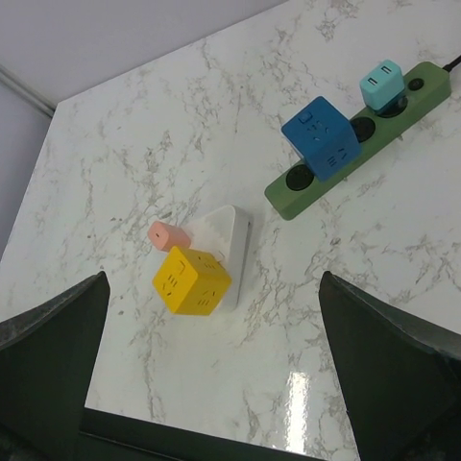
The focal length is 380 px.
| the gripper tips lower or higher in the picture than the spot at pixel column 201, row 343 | higher |
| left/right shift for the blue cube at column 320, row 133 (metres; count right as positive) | 0.115 |
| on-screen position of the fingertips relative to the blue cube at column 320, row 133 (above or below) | below |
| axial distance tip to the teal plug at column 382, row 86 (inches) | 11.8 |
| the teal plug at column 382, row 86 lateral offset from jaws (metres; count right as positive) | 0.184 |
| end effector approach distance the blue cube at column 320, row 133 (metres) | 0.259 |
